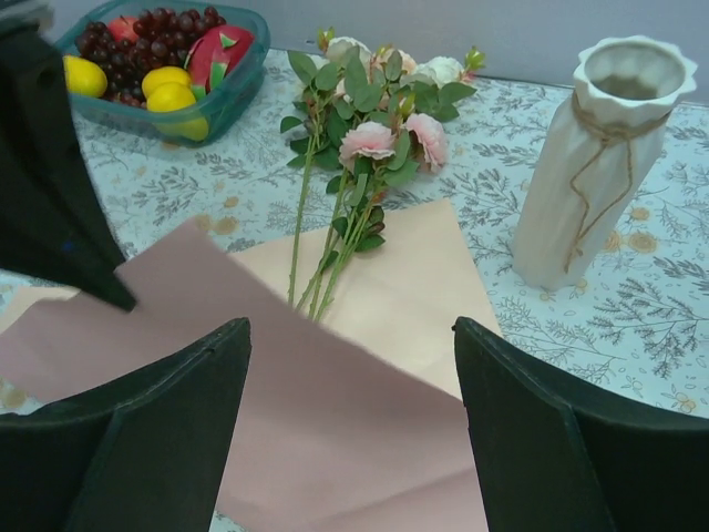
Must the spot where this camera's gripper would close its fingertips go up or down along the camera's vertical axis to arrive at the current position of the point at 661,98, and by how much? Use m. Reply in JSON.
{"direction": "up", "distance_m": 0.124}

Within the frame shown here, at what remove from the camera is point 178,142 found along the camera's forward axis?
66.6 centimetres

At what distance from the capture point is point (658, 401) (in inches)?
15.57

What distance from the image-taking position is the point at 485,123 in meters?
0.595

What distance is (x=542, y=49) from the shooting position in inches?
23.45

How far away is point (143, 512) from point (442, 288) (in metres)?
0.428

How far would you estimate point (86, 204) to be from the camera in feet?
0.616

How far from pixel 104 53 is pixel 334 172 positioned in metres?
0.426

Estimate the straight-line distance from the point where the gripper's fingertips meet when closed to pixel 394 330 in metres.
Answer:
0.322

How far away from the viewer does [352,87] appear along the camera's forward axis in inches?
23.34

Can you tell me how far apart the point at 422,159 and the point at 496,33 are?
24.6cm

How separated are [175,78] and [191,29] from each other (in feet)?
0.238

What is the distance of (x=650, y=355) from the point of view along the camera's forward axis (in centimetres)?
41.6

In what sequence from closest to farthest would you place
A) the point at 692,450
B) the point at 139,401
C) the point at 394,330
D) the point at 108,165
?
the point at 692,450 < the point at 139,401 < the point at 394,330 < the point at 108,165

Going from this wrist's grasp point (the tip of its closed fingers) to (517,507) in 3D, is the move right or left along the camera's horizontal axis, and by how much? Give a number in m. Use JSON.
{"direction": "right", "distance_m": 0.036}

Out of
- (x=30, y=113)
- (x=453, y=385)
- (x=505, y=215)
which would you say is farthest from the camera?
(x=505, y=215)

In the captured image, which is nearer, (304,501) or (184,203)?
(304,501)

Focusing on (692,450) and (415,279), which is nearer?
(692,450)

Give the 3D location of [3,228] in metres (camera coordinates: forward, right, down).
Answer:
(0.175, -0.143, -0.017)

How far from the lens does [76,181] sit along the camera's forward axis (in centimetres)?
18.2

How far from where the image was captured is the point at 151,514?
80mm

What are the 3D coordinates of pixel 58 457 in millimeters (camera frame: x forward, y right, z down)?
(54, -38, 24)

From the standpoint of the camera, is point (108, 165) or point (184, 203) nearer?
point (184, 203)

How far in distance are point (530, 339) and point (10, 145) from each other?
0.431m

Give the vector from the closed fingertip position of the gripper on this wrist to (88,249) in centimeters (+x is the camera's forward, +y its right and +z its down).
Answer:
(4.3, -11.7, -2.8)

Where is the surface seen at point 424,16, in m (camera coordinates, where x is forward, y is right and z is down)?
(0.620, 0.101, -0.366)

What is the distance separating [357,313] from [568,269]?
218 millimetres
